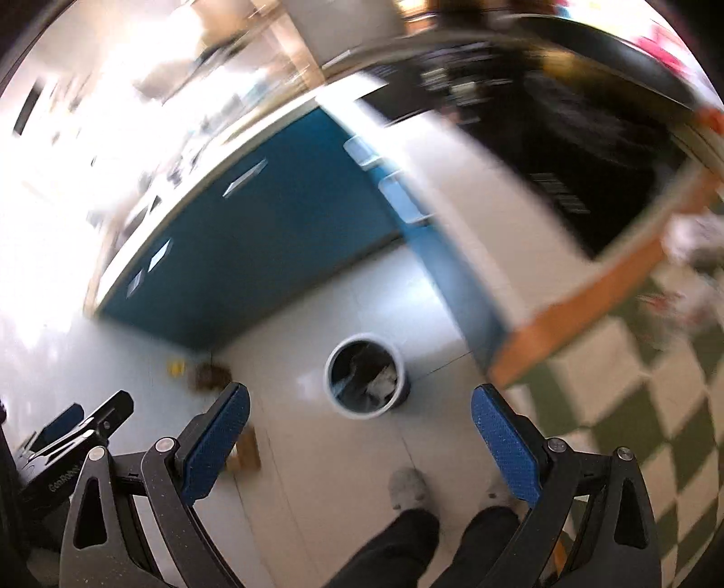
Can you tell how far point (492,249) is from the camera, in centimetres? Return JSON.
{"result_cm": 23.9}

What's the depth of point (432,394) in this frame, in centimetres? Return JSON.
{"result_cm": 90.7}

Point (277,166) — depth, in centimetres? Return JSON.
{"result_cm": 68.3}

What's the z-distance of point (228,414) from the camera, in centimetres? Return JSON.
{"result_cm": 8.4}

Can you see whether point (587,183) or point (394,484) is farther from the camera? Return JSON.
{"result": "point (394,484)"}

